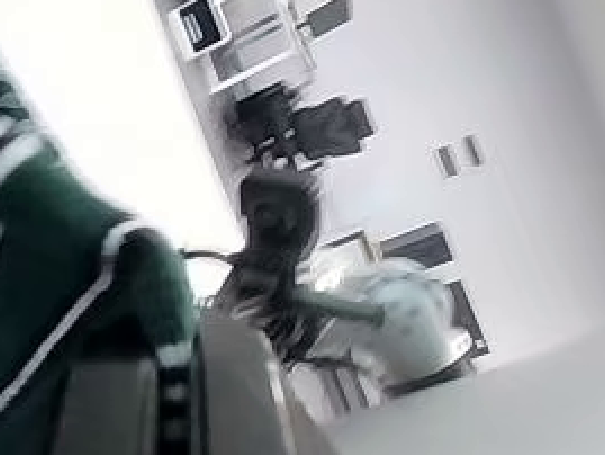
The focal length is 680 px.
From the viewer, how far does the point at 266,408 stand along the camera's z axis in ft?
0.23

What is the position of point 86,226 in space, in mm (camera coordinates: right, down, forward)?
(-30, 0, 91)

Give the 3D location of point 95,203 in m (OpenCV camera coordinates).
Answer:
(-0.030, -0.004, 0.095)

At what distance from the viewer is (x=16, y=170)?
99 mm

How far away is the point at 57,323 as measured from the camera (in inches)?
3.80

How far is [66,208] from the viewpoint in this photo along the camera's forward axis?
0.09 m

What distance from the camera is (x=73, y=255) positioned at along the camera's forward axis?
0.09m

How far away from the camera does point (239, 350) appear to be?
0.08 metres

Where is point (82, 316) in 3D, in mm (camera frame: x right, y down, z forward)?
(-31, 13, 93)

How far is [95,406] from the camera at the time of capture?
6.8cm

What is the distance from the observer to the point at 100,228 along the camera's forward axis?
9.0cm

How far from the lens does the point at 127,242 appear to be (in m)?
0.09
